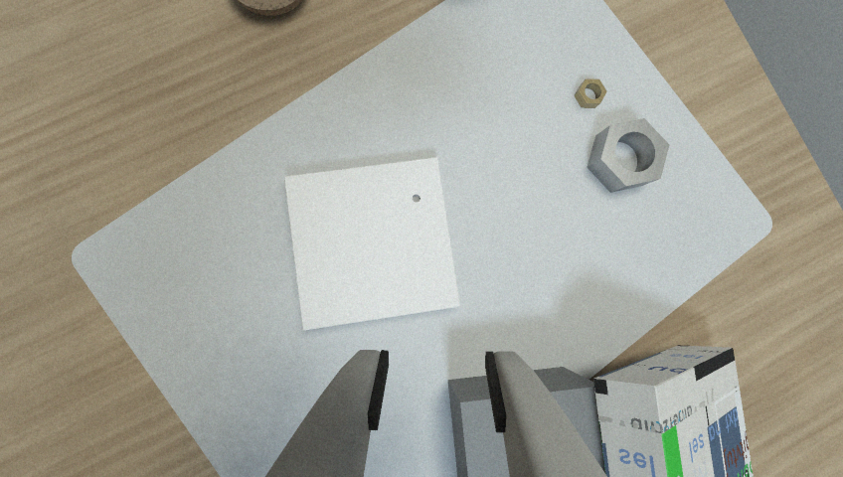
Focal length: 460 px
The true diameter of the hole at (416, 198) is 5 millimetres.
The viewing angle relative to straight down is 6°.
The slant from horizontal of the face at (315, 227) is 0°.
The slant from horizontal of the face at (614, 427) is 55°.
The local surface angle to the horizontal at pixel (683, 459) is 35°.
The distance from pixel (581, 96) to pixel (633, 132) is 40 millimetres.
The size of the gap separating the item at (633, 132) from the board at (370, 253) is 97 millimetres.
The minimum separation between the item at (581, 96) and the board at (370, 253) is 102 millimetres.
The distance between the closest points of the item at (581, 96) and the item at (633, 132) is 18 millimetres.
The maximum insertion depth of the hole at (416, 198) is 7 millimetres.
